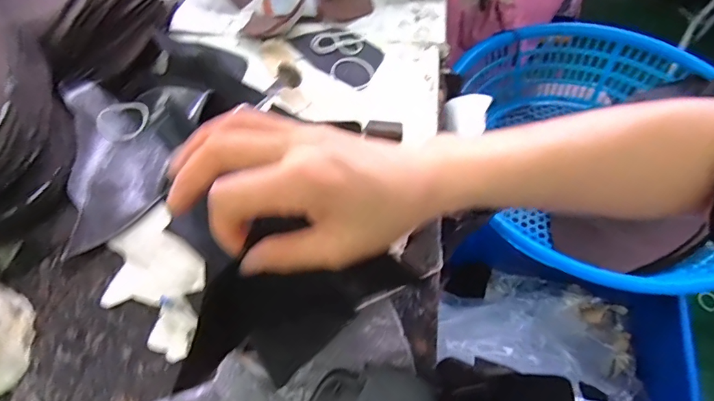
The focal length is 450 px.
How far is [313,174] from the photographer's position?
223mm

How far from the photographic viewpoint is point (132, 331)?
0.336 m

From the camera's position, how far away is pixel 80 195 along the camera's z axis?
399mm

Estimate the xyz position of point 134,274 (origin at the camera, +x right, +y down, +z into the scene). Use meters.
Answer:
(-0.179, 0.059, 0.359)

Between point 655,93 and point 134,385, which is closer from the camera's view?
point 134,385

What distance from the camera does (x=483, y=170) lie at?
0.857 feet

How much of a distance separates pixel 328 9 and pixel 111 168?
1.153 feet

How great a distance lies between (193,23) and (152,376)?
0.504m

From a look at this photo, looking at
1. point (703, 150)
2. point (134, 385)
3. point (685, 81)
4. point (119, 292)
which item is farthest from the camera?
point (685, 81)

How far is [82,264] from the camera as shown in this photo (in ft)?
1.208

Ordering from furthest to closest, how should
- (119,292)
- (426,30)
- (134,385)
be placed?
(426,30), (119,292), (134,385)

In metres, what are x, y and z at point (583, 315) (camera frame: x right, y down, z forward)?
(0.420, 0.212, 0.825)

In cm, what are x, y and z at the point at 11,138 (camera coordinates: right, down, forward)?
(-27.2, -4.9, 35.0)

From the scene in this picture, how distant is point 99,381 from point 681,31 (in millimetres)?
2553

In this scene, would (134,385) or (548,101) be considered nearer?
(134,385)

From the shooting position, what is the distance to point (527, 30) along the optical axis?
0.842m

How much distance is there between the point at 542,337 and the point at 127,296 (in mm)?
620

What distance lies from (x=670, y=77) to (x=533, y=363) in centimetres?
58.1

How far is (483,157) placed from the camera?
0.261 m

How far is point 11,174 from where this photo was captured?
35.1cm

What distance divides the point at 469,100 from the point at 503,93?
44.0 cm

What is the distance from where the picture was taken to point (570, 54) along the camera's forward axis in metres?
0.881

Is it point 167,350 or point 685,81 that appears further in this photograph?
point 685,81
